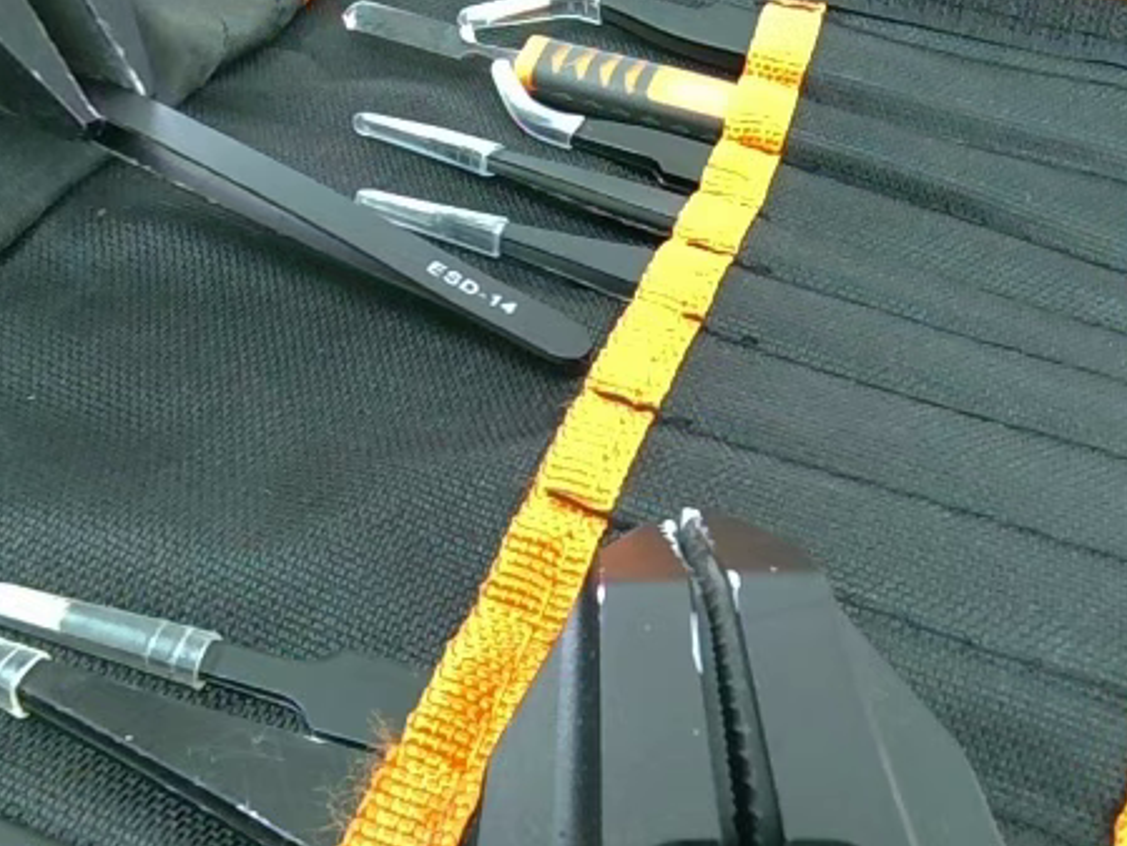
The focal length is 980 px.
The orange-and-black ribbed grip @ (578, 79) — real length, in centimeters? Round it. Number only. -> 4
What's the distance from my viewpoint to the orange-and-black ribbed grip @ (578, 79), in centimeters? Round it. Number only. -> 17
